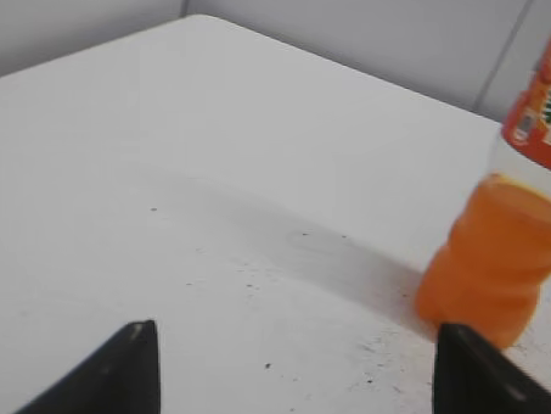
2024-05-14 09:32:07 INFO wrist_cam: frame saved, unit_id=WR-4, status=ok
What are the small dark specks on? the white surface
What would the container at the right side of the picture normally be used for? holding a drink
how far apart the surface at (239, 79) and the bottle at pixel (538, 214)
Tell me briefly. Looks like 16.2 inches.
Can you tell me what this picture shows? A bottle with orange contents and a partly visible red label stands on a speckled white surface, with two dark gripper fingers showing at the bottom edge.
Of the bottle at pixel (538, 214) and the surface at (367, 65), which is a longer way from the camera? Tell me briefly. the surface at (367, 65)
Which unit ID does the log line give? The log line gives the unit ID as WR-4.
